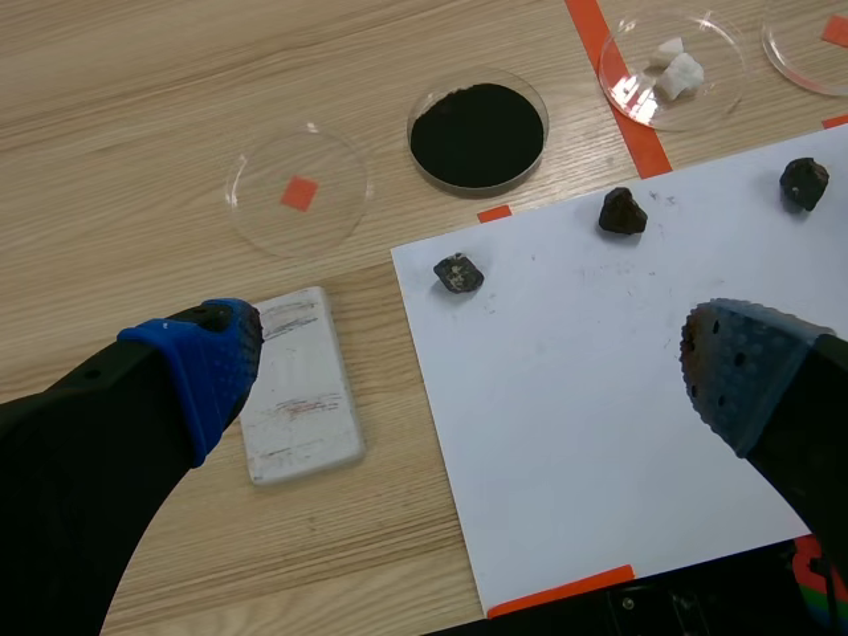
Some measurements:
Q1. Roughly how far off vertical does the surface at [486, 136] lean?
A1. 88 deg

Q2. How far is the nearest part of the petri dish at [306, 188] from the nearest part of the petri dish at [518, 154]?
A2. 2.9 centimetres

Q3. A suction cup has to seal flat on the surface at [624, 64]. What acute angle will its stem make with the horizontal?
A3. 89 deg

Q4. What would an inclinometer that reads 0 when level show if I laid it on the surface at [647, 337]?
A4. 0 deg

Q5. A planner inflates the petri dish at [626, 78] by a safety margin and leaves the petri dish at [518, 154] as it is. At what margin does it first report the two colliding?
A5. 3.9 centimetres

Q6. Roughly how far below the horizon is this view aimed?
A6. 72 deg

